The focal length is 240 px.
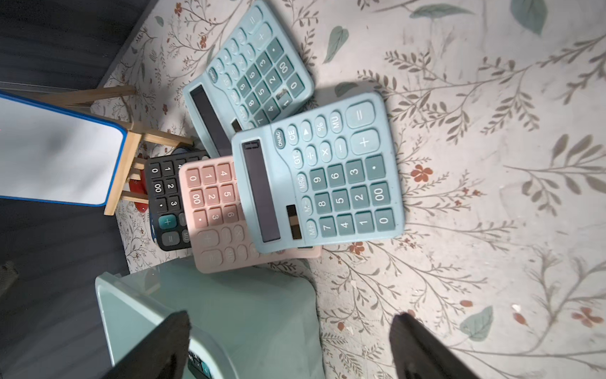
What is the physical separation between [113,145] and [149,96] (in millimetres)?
157

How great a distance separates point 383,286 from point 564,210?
14.4cm

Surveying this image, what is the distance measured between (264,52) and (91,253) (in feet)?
2.269

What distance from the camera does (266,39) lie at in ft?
0.835

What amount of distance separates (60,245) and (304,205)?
0.690 m

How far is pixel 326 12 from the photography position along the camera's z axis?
0.228 meters

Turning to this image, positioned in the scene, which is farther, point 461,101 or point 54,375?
point 54,375

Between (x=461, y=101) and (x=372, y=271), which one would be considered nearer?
(x=461, y=101)

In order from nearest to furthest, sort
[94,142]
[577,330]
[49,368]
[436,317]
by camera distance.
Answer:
[577,330], [436,317], [94,142], [49,368]

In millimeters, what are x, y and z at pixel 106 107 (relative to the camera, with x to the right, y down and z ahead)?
(-475, -185, 557)

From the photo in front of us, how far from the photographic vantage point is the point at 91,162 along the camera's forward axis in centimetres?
32.9

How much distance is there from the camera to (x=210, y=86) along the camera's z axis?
29.7 centimetres

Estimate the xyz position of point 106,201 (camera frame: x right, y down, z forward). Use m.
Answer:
(-0.342, 0.019, 0.402)

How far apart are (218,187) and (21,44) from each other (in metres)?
0.523

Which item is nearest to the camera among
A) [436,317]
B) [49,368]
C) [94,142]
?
[436,317]

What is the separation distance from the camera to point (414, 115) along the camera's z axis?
0.663 ft

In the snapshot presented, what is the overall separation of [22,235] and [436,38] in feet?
2.731

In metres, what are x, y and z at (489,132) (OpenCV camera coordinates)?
(0.136, -0.039, 0.183)

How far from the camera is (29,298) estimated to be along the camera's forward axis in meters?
0.513

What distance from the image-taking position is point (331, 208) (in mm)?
231

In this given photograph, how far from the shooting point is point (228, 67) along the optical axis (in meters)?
0.284

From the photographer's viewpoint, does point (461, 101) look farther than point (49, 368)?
No

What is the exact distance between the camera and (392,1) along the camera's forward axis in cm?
19.7
